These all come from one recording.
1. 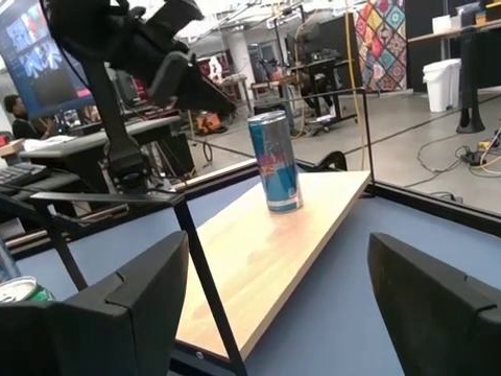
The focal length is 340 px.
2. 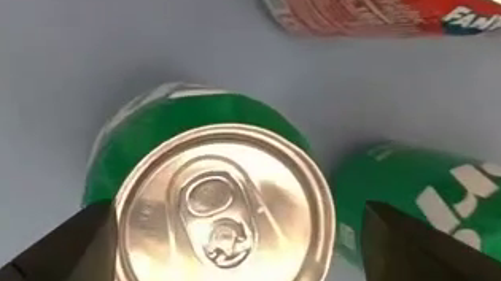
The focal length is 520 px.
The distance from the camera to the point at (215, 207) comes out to 10.8 centimetres.
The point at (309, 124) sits 24.0 centimetres from the camera.
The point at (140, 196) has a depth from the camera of 10.3 centimetres.
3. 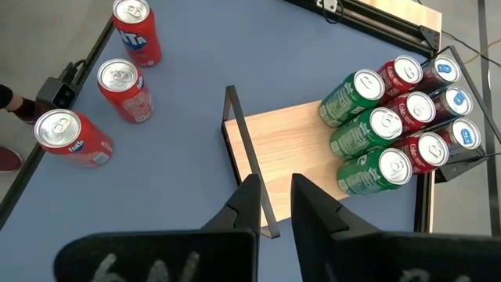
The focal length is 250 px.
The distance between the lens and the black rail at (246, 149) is 32.0 centimetres.
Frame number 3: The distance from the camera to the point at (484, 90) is 199.7 centimetres.
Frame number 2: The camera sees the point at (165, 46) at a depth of 21.0 centimetres.
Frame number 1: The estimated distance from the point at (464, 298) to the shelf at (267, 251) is 33.4 centimetres.
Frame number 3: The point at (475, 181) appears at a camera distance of 173.0 centimetres.
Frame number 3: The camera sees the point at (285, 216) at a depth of 43.8 centimetres.
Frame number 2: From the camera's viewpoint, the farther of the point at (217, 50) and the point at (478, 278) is the point at (217, 50).
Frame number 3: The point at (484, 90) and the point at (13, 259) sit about 280.3 centimetres from each other.
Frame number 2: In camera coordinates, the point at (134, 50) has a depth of 20.6 centimetres.
